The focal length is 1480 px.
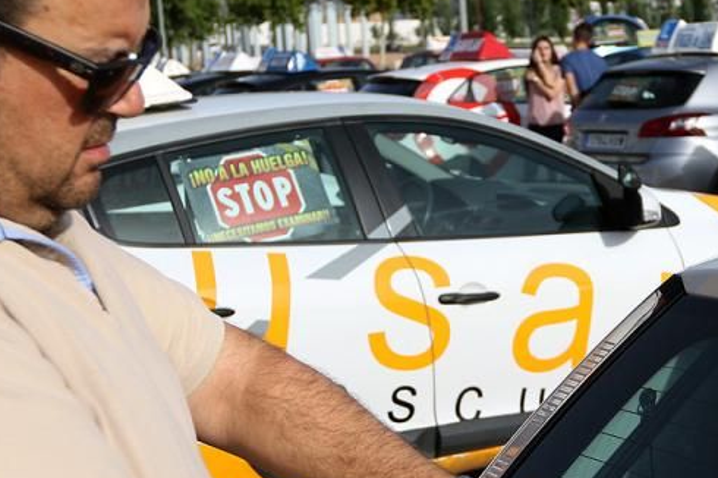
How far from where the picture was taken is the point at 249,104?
5365 mm

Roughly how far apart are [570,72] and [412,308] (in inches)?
404

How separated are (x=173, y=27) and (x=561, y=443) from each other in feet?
182

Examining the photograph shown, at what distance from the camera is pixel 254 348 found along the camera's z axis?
2.10 metres

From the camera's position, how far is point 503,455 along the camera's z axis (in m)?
2.09

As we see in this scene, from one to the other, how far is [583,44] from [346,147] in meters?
11.7

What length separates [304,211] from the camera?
5.11 metres

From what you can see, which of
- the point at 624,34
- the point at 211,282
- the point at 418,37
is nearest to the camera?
the point at 211,282

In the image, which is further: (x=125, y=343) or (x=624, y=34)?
(x=624, y=34)

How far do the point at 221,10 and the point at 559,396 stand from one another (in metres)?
60.5

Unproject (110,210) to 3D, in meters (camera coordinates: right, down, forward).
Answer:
(-0.80, -0.09, 4.92)

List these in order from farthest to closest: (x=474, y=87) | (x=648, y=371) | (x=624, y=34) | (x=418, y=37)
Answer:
(x=418, y=37) → (x=624, y=34) → (x=474, y=87) → (x=648, y=371)

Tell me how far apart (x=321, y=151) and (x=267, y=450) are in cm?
320

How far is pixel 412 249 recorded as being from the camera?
16.9ft

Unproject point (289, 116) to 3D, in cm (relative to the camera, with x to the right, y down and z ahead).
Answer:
(-24, -42, 519)

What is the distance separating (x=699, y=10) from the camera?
70.5 metres

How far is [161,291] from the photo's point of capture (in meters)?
2.00

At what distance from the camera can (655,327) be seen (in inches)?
79.2

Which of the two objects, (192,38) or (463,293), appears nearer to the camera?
(463,293)

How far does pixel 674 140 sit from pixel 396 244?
7.23m

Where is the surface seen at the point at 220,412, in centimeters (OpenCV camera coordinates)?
(-19, 24, 207)

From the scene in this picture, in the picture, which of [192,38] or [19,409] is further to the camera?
[192,38]

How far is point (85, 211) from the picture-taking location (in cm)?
484
